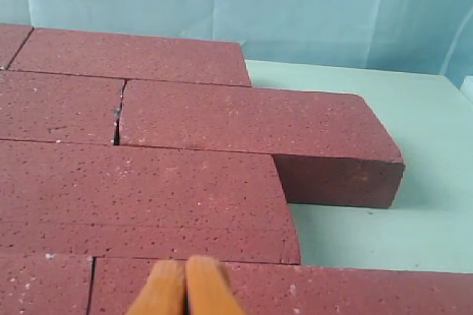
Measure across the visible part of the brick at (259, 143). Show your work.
Actual span ≈ 23.1 cm
Opposite edges: (120, 135), (400, 153)
Apparent span = √((400 − 120)² + (153 − 135)²) = 281 px
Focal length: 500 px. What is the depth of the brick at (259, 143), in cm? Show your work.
Depth = focal length × actual span / apparent span = 500 × 23.1 / 281 = 41.1 cm
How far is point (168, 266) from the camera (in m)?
0.11
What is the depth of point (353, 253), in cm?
38.4
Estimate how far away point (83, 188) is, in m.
0.34
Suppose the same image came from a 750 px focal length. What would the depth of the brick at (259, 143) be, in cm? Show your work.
Depth = focal length × actual span / apparent span = 750 × 23.1 / 281 = 61.7 cm
